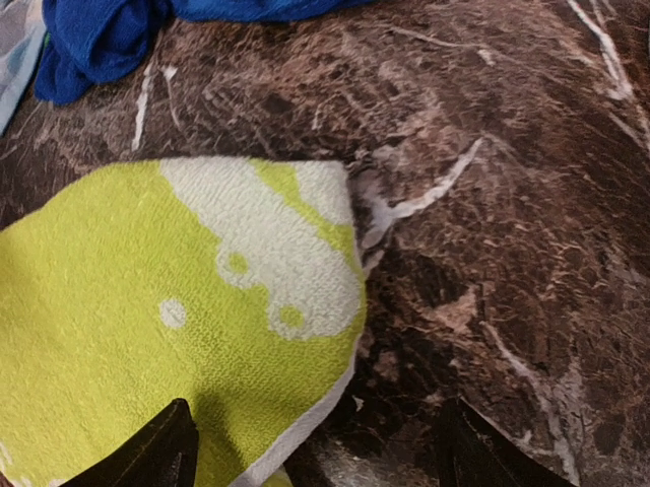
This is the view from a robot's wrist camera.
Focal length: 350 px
the blue towel @ (x=103, y=38) alignment move from the tool axis: Left by 10 centimetres / up by 12 centimetres
fingertips to the blue towel @ (x=103, y=38) along approach axis: 10 centimetres
